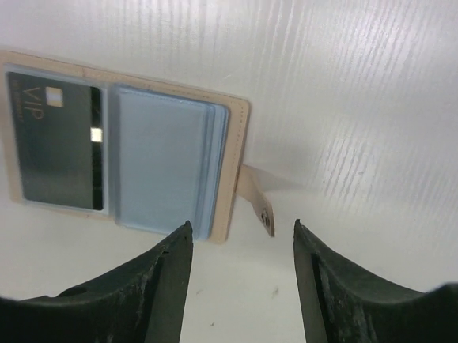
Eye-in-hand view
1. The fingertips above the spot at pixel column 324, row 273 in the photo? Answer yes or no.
Yes
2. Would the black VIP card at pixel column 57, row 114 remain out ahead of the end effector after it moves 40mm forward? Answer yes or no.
Yes
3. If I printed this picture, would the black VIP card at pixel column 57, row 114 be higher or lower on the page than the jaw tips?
Higher
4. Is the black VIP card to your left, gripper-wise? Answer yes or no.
Yes
